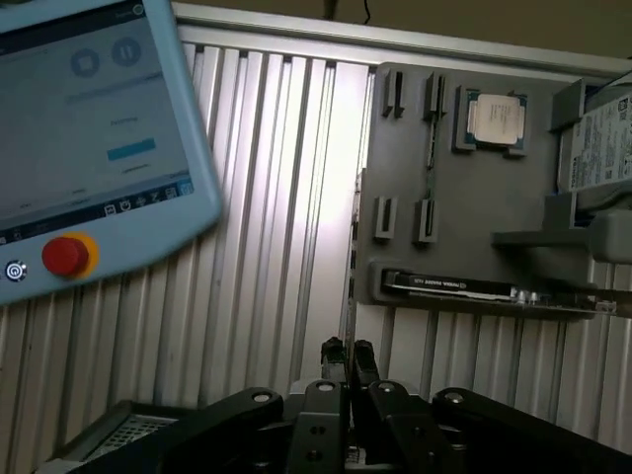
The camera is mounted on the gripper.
Prompt: What's the distance from my viewpoint to point 470,398?
Response: Maybe 4.0 inches.

Prompt: Work out which of the holder located at 474,217 and the drive located at 598,138 is closer to the camera.
Response: It's the drive.

Prompt: What's the depth of the processor chip located at 496,120 in this frame?
Response: 13.0 inches, roughly.

Prompt: Estimate how far from the lens the teach pendant located at 89,148 is.
Response: It's roughly 12.3 inches from the lens.

Prompt: How far from the camera would you say point 79,273 is?
Response: It's roughly 12.1 inches from the lens.

Prompt: What depth would a depth sensor at the camera report for point 183,108?
Response: Point 183,108 sits about 12.1 inches away.

Prompt: Tell me the distance from the camera to point 514,122.
Response: The depth is 13.0 inches.

